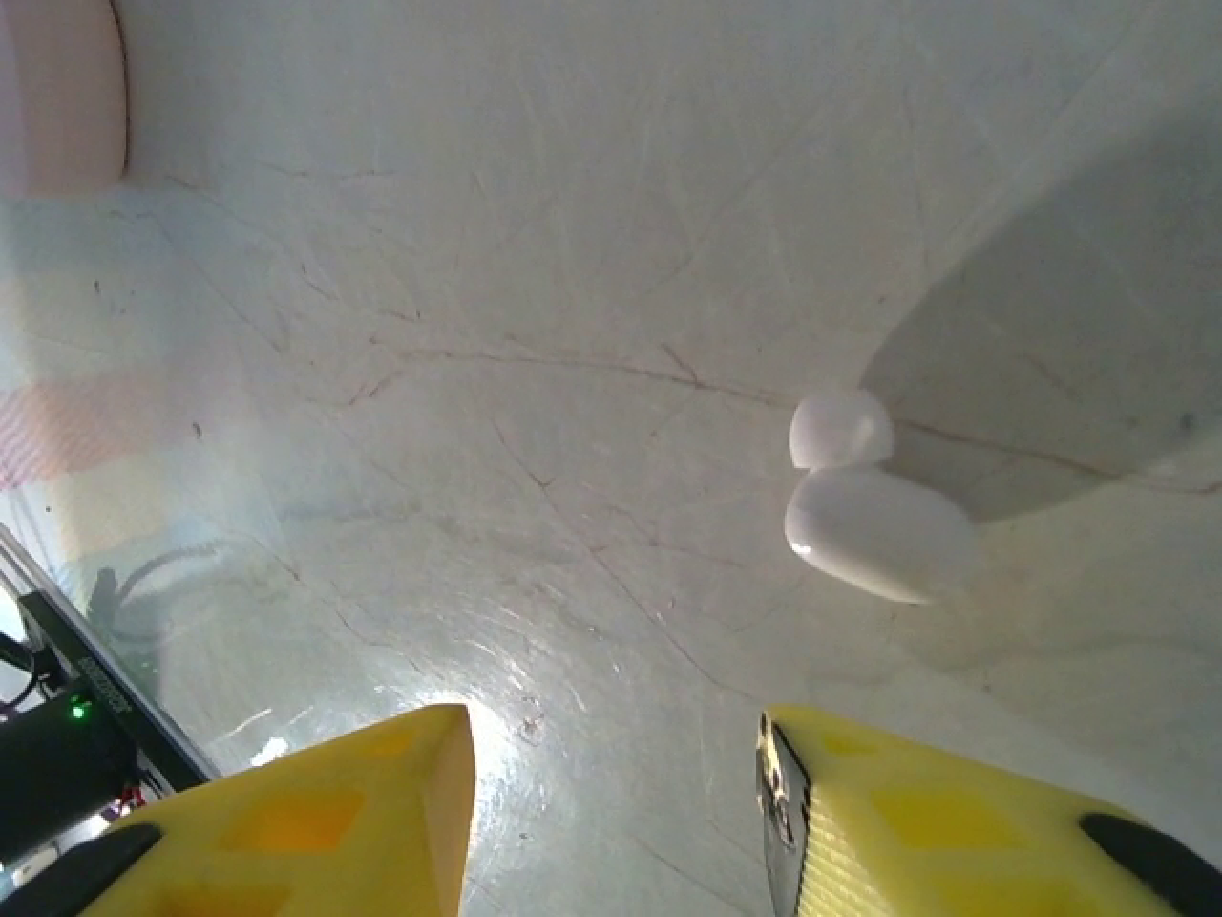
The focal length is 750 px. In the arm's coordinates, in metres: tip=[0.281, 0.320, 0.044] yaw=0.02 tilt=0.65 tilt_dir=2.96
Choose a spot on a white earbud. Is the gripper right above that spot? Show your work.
White earbud: pixel (860, 507)
Spot straight below the gripper: (740, 624)
Error right in the image ≈ 0.016 m
Error up in the image ≈ 0.025 m
Image right, in the arm's axes = (cos(yaw), sin(yaw)) = (cos(0.02), sin(0.02)) = (1.000, 0.020)
Image up, in the arm's axes = (-sin(yaw), cos(yaw)) = (-0.020, 1.000)
Move = error right × image right + error up × image up = 0.016 × (1.000, 0.020) + 0.025 × (-0.020, 1.000) = (0.015, 0.025) m
New position = tip + move = (0.281, 0.320) + (0.015, 0.025) = (0.296, 0.345) m
Distance to move = √(0.015² + 0.025²) = 0.029 m
Lined up (within 0.02 m)? 0.029 ≥ 0.02, so no
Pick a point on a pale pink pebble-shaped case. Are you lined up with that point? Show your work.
Pale pink pebble-shaped case: pixel (58, 96)
Spot straight below the gripper: (740, 624)
Error right in the image ≈ -0.168 m
Error up in the image ≈ 0.088 m
Image right, in the arm's axes = (cos(yaw), sin(yaw)) = (cos(0.02), sin(0.02)) = (1.000, 0.020)
Image up, in the arm's axes = (-sin(yaw), cos(yaw)) = (-0.020, 1.000)
Move = error right × image right + error up × image up = -0.168 × (1.000, 0.020) + 0.088 × (-0.020, 1.000) = (-0.170, 0.085) m
New position = tip + move = (0.281, 0.320) + (-0.170, 0.085) = (0.111, 0.405) m
Distance to move = √((-0.170)² + 0.085²) = 0.190 m
Lined up (within 0.02 m)? 0.190 ≥ 0.02, so no
